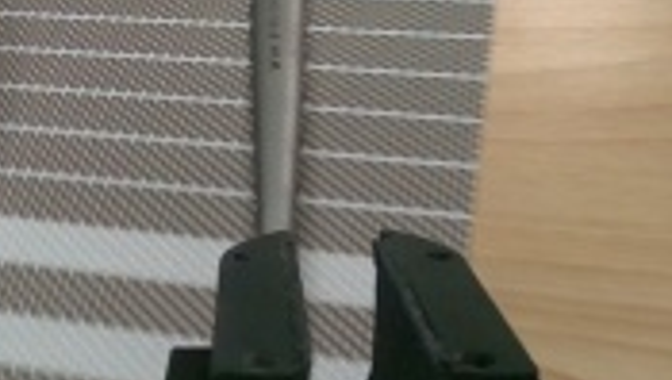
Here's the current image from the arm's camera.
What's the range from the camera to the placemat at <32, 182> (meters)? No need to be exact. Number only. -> 0.18
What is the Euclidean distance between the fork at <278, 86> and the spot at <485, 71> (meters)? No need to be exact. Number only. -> 0.05
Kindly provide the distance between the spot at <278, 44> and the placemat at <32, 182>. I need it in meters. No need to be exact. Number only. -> 0.06
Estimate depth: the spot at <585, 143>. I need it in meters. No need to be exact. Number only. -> 0.18
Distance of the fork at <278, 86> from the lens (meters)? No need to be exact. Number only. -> 0.19
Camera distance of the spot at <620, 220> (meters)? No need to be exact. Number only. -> 0.17
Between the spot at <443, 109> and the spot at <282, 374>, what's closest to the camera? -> spot at <282, 374>
